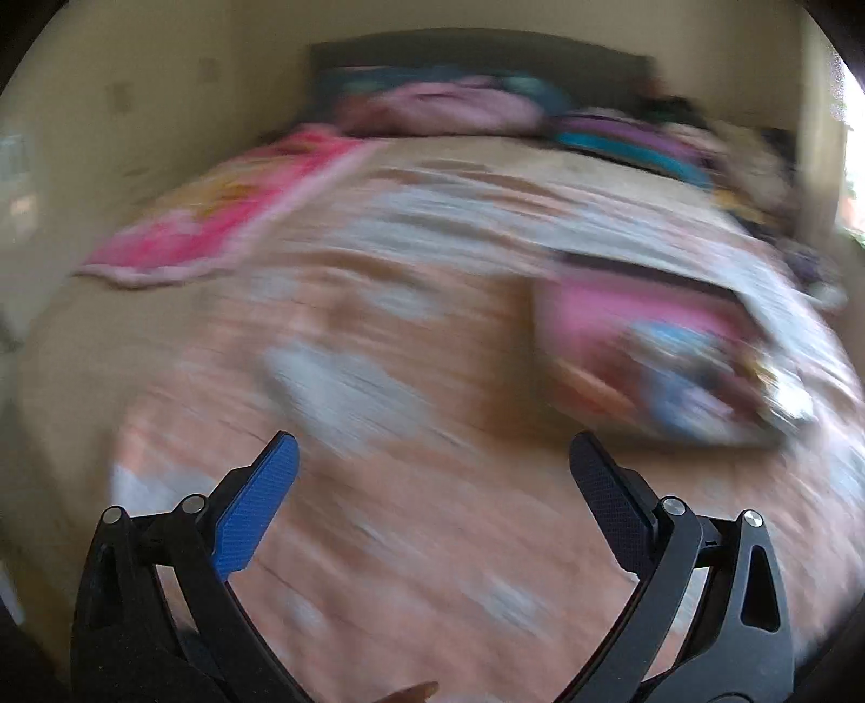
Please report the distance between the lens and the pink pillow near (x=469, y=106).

About 0.993 meters

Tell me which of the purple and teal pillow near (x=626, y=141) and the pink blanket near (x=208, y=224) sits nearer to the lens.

The pink blanket

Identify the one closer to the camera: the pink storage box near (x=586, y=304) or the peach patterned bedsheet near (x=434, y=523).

The peach patterned bedsheet

